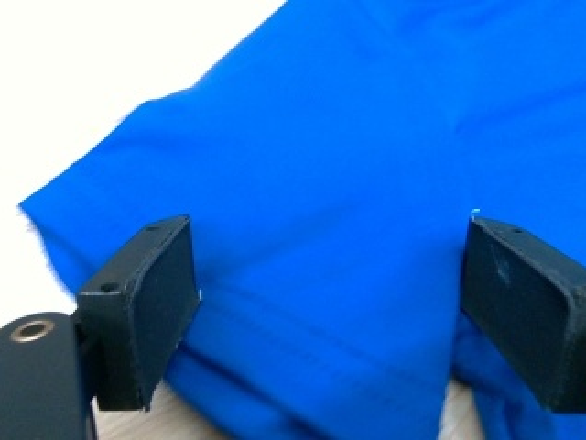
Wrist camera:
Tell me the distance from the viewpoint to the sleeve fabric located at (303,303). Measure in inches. 3.7 in
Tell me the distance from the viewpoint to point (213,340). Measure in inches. 3.5 in
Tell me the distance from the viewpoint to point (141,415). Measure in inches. 3.6 in
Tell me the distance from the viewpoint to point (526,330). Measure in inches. 2.8 in
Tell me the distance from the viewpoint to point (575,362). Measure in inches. 2.5 in
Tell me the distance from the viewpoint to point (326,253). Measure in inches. 3.9 in
